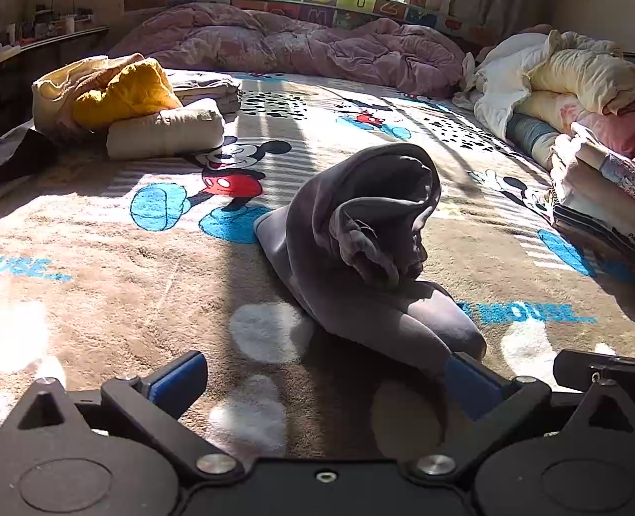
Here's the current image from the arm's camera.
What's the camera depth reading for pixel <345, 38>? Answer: 150.4 cm
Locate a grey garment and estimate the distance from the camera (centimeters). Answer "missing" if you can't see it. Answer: <365, 242>, 26.1 cm
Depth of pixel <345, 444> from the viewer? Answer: 23.4 cm
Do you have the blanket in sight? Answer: yes
